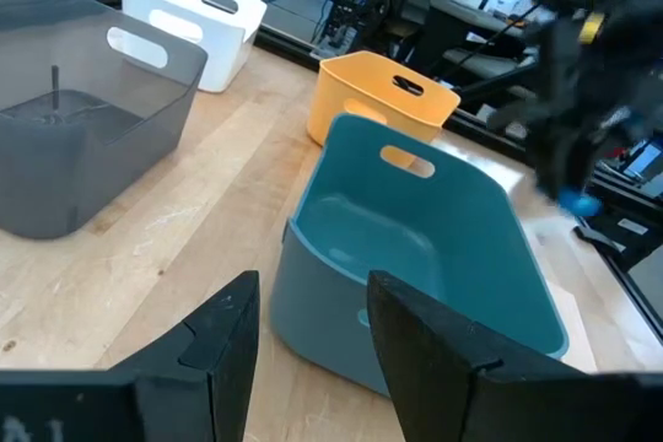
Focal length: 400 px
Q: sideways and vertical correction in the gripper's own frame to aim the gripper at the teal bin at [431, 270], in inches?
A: Move 4.7 in to the right and 3.6 in down.
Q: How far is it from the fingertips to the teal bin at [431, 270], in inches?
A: 9.9 in away.
